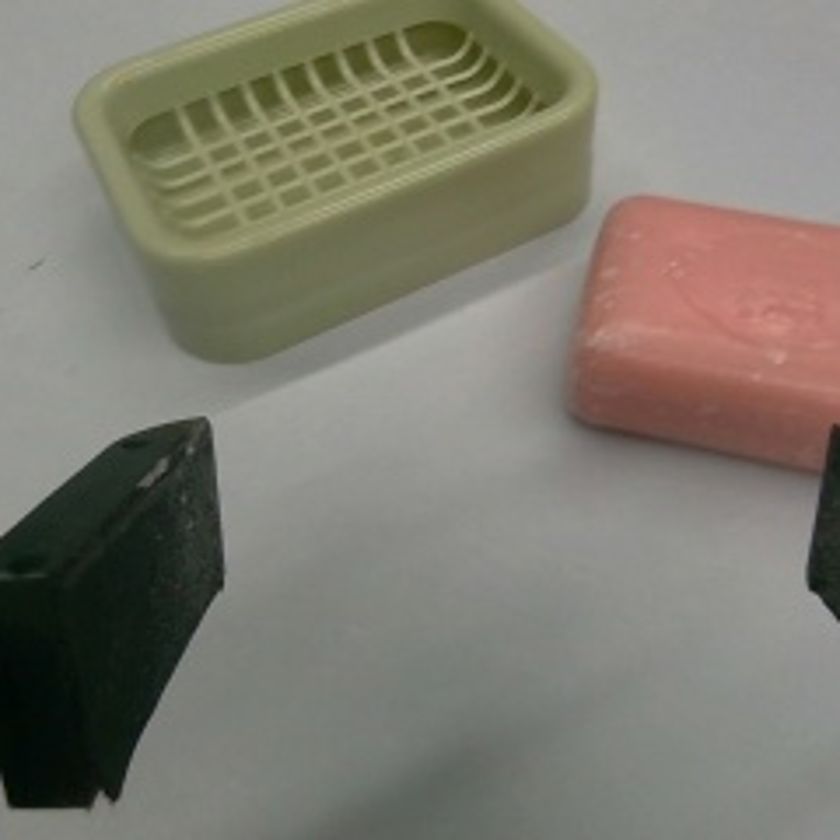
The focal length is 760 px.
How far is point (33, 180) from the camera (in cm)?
22.5
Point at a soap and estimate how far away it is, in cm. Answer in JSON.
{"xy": [768, 327], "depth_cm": 15.1}
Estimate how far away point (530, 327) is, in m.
0.190
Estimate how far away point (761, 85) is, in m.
0.238
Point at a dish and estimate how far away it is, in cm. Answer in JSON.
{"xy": [337, 162], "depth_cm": 19.9}
